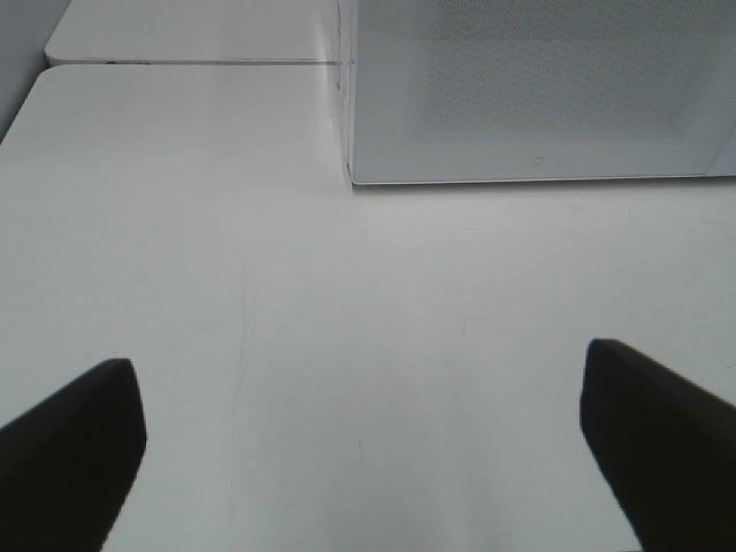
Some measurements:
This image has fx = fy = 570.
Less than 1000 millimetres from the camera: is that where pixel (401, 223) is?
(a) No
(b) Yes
(b) Yes

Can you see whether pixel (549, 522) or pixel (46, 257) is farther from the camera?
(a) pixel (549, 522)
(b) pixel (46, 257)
(b) pixel (46, 257)

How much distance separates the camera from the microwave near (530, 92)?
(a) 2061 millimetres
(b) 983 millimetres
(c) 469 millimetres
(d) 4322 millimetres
(c) 469 millimetres

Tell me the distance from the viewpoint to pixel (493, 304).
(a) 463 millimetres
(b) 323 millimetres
(a) 463 millimetres

